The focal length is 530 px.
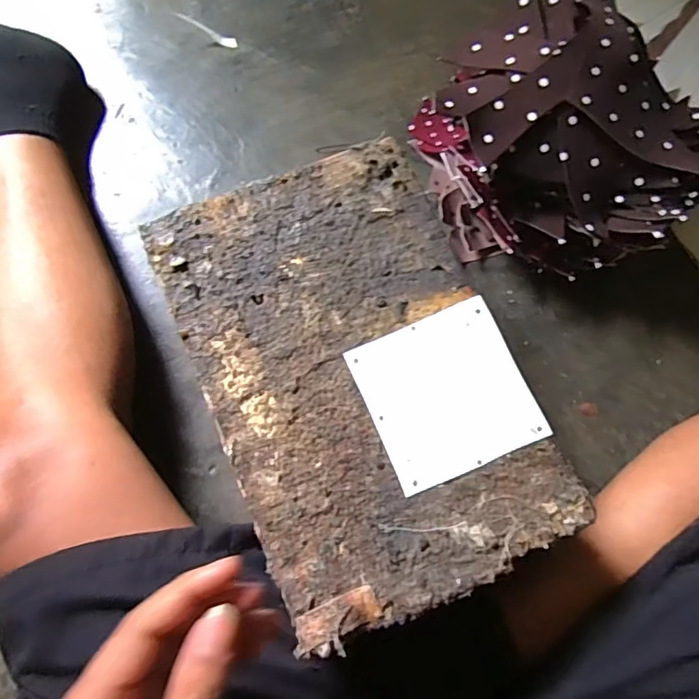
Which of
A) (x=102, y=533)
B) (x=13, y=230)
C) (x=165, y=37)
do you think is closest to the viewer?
(x=102, y=533)

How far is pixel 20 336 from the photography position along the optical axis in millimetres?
420

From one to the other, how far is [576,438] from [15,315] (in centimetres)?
50.3

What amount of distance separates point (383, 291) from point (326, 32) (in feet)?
1.380

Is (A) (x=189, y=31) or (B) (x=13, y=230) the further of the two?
(A) (x=189, y=31)

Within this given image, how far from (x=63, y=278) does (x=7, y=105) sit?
21.1cm

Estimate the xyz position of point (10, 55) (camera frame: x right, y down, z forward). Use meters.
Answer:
(-0.328, -0.285, 0.518)

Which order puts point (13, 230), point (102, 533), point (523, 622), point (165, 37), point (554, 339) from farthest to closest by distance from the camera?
point (165, 37) > point (554, 339) > point (13, 230) > point (523, 622) > point (102, 533)

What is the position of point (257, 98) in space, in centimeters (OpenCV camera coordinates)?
(-10.3, -28.2, 60.1)

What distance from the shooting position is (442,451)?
1.112 ft

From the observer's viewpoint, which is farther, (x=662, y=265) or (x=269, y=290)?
(x=662, y=265)

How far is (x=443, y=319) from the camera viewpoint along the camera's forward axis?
36.0cm

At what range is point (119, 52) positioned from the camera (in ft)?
2.004

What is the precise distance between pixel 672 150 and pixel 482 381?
0.893 feet

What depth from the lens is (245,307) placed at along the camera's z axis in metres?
0.362

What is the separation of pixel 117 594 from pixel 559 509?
278 mm

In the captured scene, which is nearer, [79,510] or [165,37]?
[79,510]

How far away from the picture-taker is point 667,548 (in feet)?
1.278

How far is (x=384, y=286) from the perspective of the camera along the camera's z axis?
0.365m

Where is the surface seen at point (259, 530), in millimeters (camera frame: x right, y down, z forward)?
(-55, 111, 329)

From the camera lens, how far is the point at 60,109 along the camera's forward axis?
534 mm

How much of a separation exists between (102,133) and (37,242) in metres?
0.196

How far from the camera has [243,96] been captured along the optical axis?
0.602m
